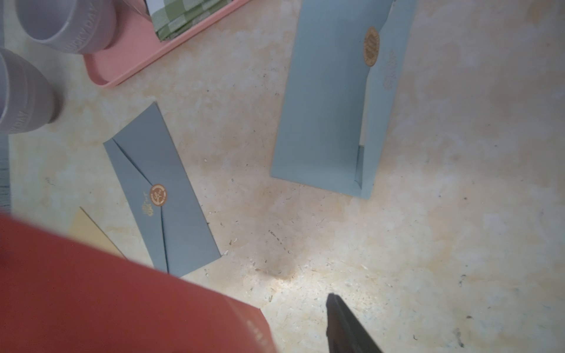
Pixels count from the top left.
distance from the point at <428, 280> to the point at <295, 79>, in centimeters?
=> around 23.6 centimeters
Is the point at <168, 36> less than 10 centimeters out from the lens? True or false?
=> false
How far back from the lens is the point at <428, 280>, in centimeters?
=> around 19.5 centimeters
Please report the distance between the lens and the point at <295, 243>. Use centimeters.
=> around 23.0 centimeters
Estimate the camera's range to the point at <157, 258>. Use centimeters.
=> around 28.4 centimeters
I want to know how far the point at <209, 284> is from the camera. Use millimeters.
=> around 264 millimeters
